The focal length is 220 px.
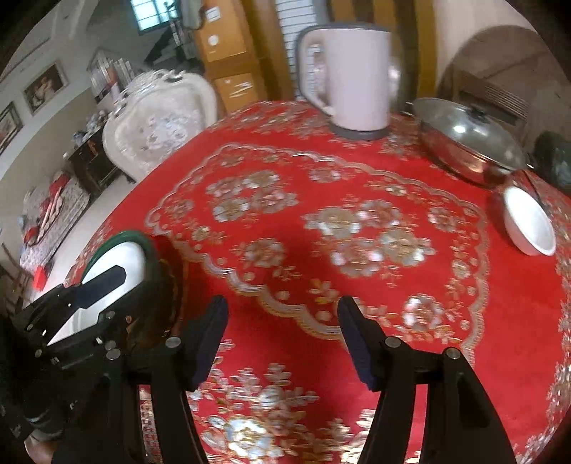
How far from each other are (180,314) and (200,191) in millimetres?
232

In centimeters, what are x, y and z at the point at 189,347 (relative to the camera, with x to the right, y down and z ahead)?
(-3.7, 4.1, 7.5)

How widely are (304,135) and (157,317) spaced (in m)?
0.428

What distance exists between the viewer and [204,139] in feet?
1.754

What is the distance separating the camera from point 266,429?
0.154m

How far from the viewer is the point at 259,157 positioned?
0.409m

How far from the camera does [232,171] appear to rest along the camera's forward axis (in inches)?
15.73

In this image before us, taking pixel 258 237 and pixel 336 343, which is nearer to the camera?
pixel 336 343

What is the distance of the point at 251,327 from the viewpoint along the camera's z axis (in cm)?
22.2

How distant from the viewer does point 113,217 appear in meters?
0.418

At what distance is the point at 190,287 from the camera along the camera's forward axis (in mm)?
264

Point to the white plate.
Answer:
[121, 257]

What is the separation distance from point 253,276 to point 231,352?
9.2cm

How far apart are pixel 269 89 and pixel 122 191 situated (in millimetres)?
2197

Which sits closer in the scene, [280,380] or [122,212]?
[280,380]

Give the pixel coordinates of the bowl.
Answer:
[530,225]

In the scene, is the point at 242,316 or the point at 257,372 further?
the point at 242,316

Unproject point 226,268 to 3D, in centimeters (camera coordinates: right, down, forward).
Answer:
(-7.2, 3.2, 27.2)

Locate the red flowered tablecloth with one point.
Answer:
(321, 221)

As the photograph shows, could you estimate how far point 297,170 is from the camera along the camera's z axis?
36.2 cm
